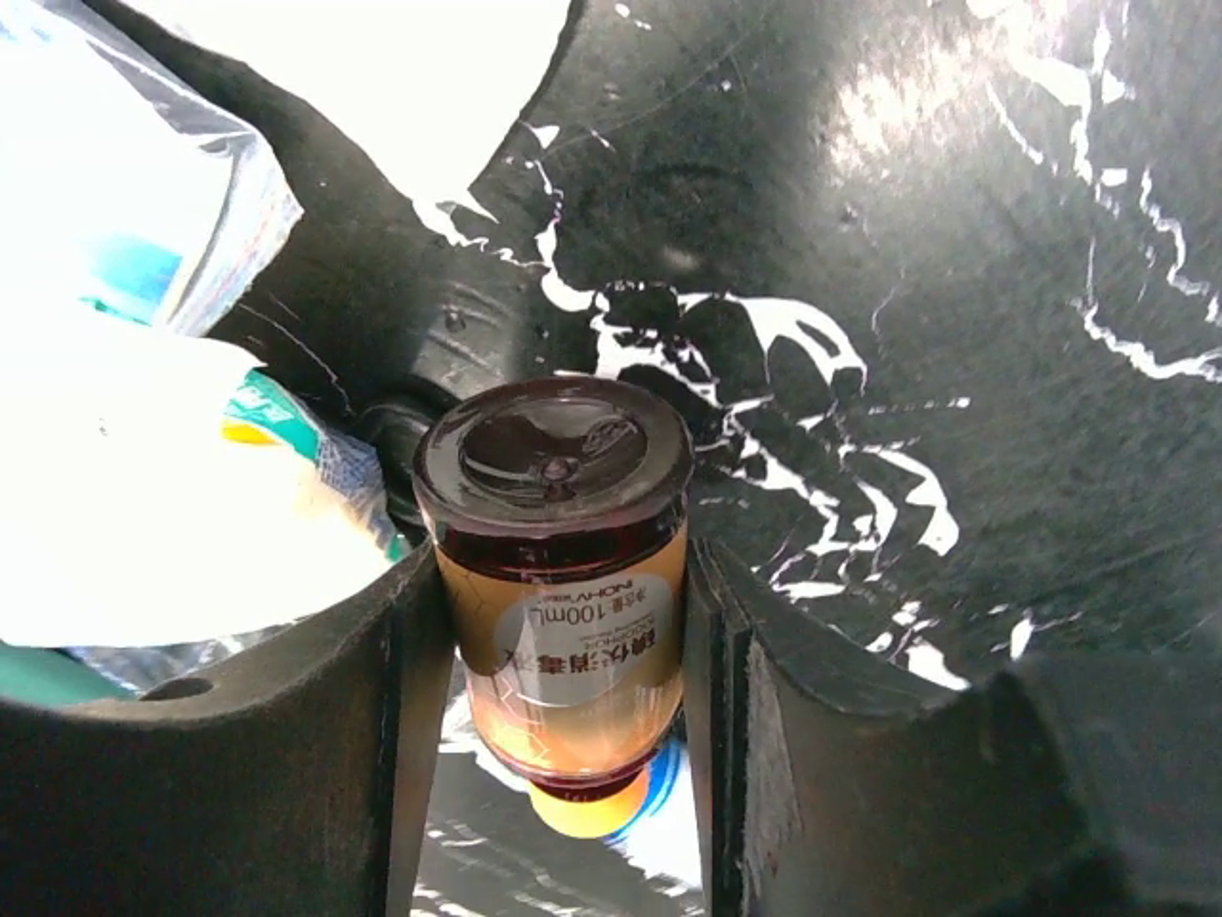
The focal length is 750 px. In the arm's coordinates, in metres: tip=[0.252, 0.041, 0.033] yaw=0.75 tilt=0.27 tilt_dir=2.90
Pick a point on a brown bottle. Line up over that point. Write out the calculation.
Brown bottle: at (548, 478)
Where the gripper would land: (571, 550)
Error right in the picture ≈ 0.000 m
Error up in the picture ≈ 0.031 m
Picture right, in the arm's axes = (cos(yaw), sin(yaw)) = (cos(0.75), sin(0.75)) = (0.732, 0.682)
Picture up, in the arm's axes = (-sin(yaw), cos(yaw)) = (-0.682, 0.732)
Move = error right × picture right + error up × picture up = 0.000 × (0.732, 0.682) + 0.031 × (-0.682, 0.732) = (-0.021, 0.023) m
Target = tip + move = (0.252, 0.041) + (-0.021, 0.023) = (0.231, 0.064) m
Distance to move = √((-0.021)² + 0.023²) = 0.031 m
Lined up before the move (within 0.02 m)? 0.031 ≥ 0.02, so no
